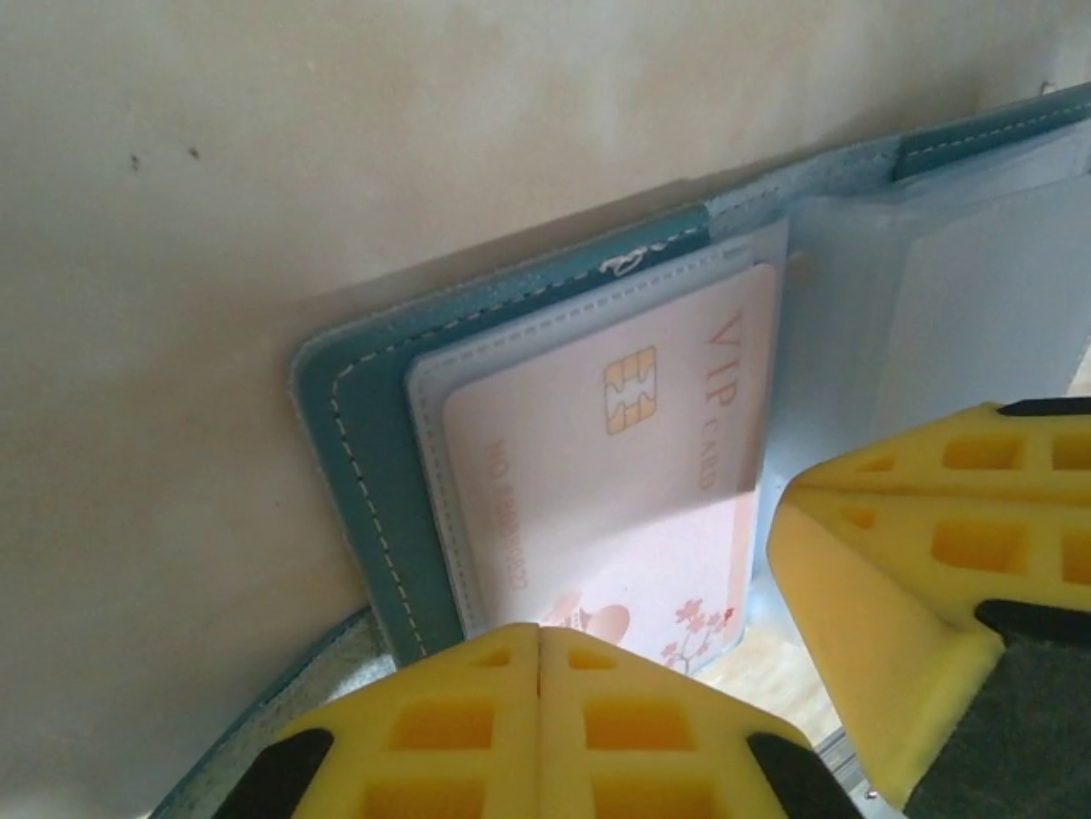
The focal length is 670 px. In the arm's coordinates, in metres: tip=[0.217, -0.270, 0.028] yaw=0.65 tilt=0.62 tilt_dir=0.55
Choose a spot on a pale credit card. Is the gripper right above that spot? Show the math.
Pale credit card: pixel (604, 456)
Going straight down, the gripper lands at: (512, 629)
Offset right in the picture ≈ 0.016 m
Offset up in the picture ≈ 0.024 m
Picture right, in the arm's axes = (cos(yaw), sin(yaw)) = (cos(0.65), sin(0.65)) = (0.796, 0.605)
Picture up, in the arm's axes = (-sin(yaw), cos(yaw)) = (-0.605, 0.796)
Move = offset right · picture right + offset up · picture up = 0.016 · (0.796, 0.605) + 0.024 · (-0.605, 0.796) = (-0.002, 0.029) m
New position = tip + move = (0.217, -0.270) + (-0.002, 0.029) = (0.215, -0.241) m
Distance to move = √((-0.002)² + 0.029²) = 0.029 m
Lined up (within 0.02 m)? 0.029 ≥ 0.02, so no
